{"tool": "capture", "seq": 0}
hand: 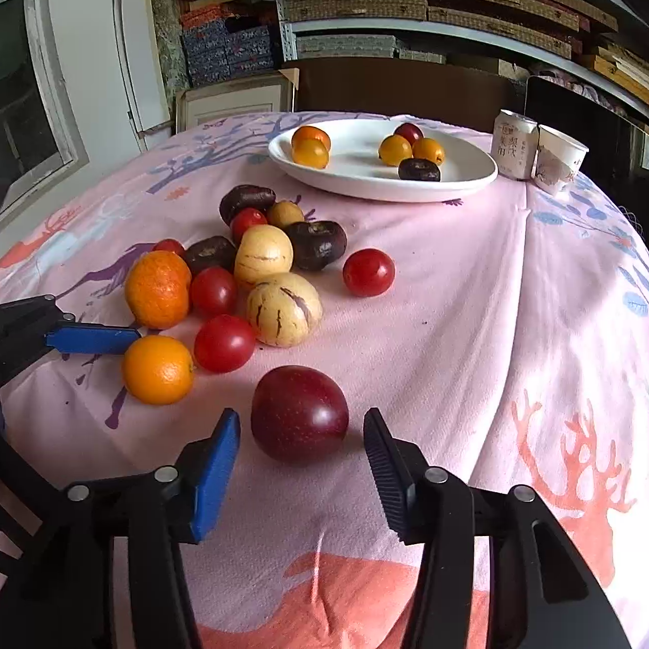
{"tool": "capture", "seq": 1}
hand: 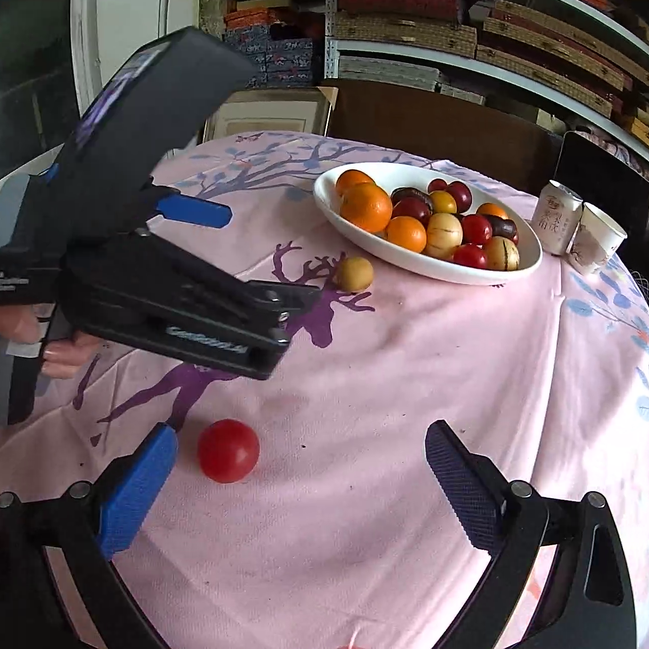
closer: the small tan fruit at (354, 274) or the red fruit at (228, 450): The red fruit.
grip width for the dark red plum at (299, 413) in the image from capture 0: 0.037 metres.
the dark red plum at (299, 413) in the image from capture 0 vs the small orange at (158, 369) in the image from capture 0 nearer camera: The dark red plum.
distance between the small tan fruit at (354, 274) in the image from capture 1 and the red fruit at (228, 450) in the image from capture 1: 0.149 metres.
